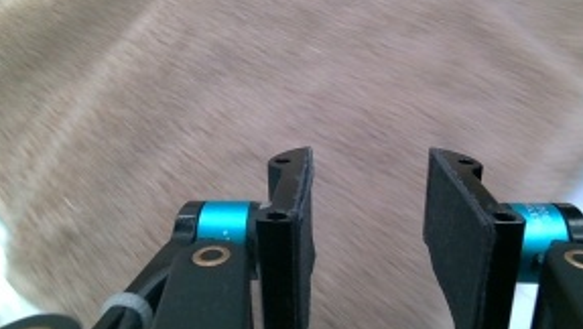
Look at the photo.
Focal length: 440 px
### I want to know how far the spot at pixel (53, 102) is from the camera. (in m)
The camera is 0.23m from the spot at pixel (53, 102).

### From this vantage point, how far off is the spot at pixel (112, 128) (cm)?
I'd say 22cm.

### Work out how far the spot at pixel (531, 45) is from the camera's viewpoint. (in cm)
The camera is 22cm from the spot at pixel (531, 45).

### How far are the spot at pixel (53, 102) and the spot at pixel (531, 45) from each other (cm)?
Approximately 25cm.

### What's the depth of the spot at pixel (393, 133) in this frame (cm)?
The camera is 20cm from the spot at pixel (393, 133).

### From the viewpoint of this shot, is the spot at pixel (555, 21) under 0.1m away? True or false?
false

